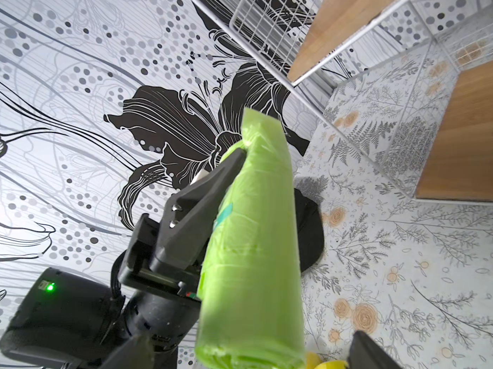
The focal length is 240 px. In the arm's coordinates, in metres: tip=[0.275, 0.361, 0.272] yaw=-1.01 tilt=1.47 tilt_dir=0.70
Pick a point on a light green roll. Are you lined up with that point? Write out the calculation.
Light green roll: pixel (249, 337)
Where the gripper would land if lowered vertically: (276, 353)
Offset right in the image ≈ 0.006 m (as if seen from straight overhead; perspective puts the point's pixel left of the landing spot)
Offset up in the image ≈ -0.001 m
Image right, in the arm's axes = (cos(yaw), sin(yaw)) = (cos(-1.01), sin(-1.01)) = (0.532, -0.847)
Image up, in the arm's axes = (-sin(yaw), cos(yaw)) = (0.847, 0.532)
Move = offset right * image right + offset up * image up = 0.006 * (0.532, -0.847) + (-0.001) * (0.847, 0.532) = (0.002, -0.006) m
Target = tip + move = (0.275, 0.361) + (0.002, -0.006) = (0.277, 0.355) m
Distance to move = sqrt(0.002^2 + (-0.006)^2) = 0.006 m
Lined up (within 0.02 m)? 0.006 < 0.02, so yes
